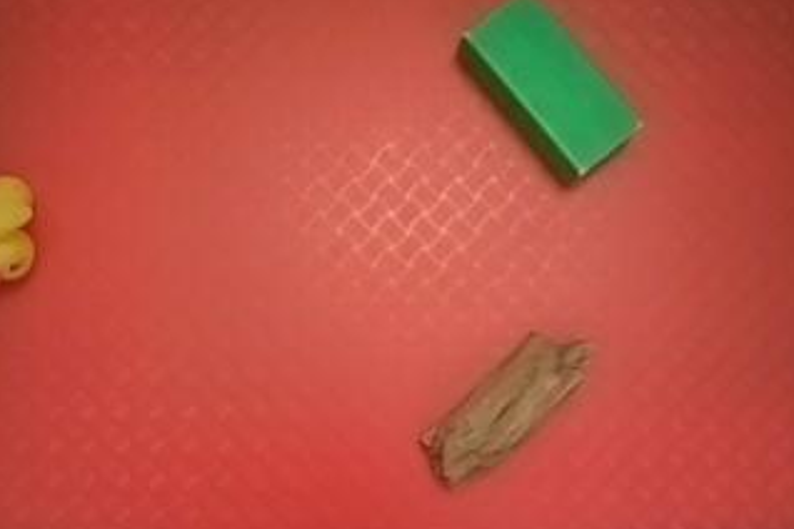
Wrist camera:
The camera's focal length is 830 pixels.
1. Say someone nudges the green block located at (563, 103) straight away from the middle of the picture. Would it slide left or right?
Right.
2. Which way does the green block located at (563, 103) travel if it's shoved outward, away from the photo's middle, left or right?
Right.
